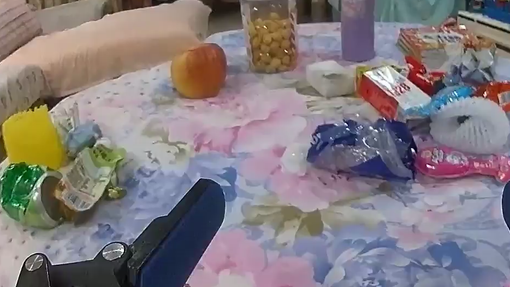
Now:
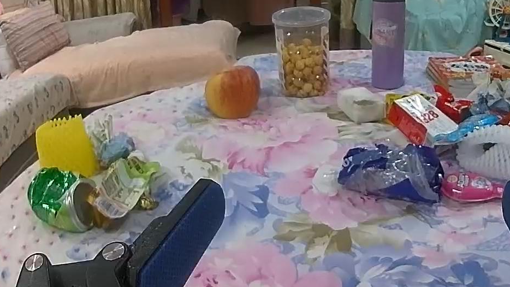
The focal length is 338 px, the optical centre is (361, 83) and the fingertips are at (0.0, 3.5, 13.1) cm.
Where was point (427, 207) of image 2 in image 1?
[401, 184]
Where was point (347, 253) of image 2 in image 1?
[318, 237]
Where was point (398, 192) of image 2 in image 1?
[369, 170]
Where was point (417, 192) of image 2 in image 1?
[390, 169]
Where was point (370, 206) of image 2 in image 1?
[341, 185]
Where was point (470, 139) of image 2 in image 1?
[444, 112]
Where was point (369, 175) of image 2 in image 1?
[338, 152]
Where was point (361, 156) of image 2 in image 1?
[330, 133]
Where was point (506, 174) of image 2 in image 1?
[484, 148]
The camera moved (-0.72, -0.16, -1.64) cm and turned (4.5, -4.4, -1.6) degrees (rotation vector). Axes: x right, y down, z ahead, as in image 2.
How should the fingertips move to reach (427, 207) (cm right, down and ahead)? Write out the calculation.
Match in image 1: (401, 184)
Lens distortion: too large to triangulate
Depth by eye ≈ 31.2 cm
Right of the camera ≈ 6.5 cm
Down from the camera ≈ 12.2 cm
From the fingertips = (right, down, depth) - fingertips = (6.5, 12.2, 31.2) - (0.0, 3.5, 13.1) = (6.5, 8.7, 18.1) cm
Between the fingers? no
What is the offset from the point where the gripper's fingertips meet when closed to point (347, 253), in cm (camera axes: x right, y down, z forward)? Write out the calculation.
Match in image 1: (318, 237)
Lens distortion: too large to triangulate
Depth by eye ≈ 25.2 cm
Right of the camera ≈ -1.2 cm
Down from the camera ≈ 14.0 cm
From the fingertips = (right, down, depth) - fingertips = (-1.2, 14.0, 25.2) - (0.0, 3.5, 13.1) = (-1.2, 10.5, 12.1) cm
Between the fingers? no
